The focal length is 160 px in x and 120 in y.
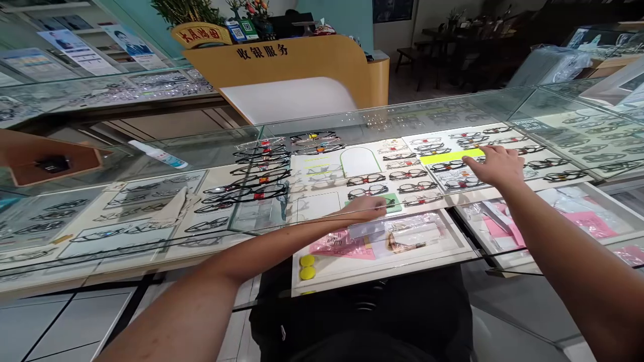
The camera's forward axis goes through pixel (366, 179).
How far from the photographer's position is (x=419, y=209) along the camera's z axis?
541 millimetres

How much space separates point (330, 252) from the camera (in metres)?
0.518

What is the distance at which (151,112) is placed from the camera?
5.789ft

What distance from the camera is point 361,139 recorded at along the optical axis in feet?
2.618

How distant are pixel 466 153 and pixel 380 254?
0.629 m

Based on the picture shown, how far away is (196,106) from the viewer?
161.6cm

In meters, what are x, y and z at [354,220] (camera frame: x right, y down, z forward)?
(-0.027, 0.125, 0.369)

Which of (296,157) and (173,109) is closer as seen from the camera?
(296,157)

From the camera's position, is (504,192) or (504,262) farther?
(504,262)

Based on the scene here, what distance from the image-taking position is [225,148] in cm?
86.1

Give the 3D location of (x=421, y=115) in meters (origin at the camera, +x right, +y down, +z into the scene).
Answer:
(0.308, -0.479, 0.904)

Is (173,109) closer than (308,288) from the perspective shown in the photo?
No

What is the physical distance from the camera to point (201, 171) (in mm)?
743

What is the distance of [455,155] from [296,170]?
689mm

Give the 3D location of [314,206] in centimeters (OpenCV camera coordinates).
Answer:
(-18.2, 12.5, 55.8)

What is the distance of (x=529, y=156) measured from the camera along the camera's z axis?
2.173 feet

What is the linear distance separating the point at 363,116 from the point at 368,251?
3.032ft

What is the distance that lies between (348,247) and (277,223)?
255 millimetres

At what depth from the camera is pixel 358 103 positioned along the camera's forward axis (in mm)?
1549

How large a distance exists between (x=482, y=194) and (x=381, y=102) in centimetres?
158.2

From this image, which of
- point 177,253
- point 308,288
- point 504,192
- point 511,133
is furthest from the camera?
point 511,133

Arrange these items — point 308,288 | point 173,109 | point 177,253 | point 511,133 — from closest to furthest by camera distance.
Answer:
point 308,288
point 177,253
point 511,133
point 173,109

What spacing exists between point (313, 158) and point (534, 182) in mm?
884
